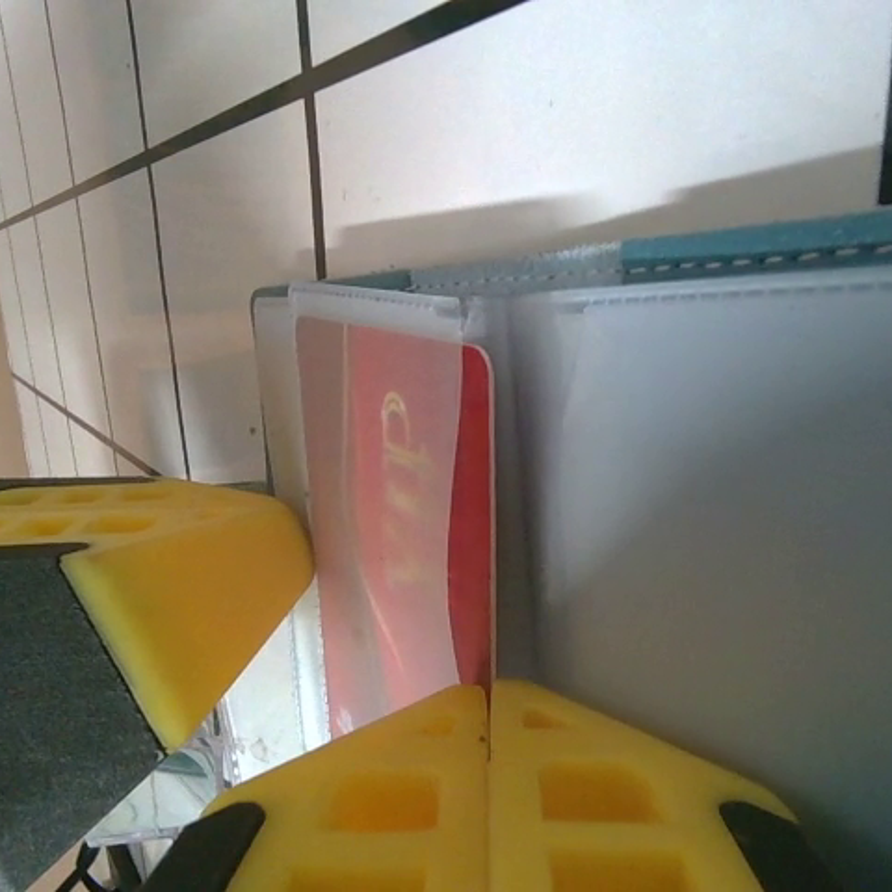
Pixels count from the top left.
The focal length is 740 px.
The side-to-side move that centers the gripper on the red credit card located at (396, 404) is 1.2 centimetres left.
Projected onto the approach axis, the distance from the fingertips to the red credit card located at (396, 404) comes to 2.2 centimetres.
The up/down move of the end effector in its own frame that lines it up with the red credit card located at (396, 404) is 3.5 centimetres up.
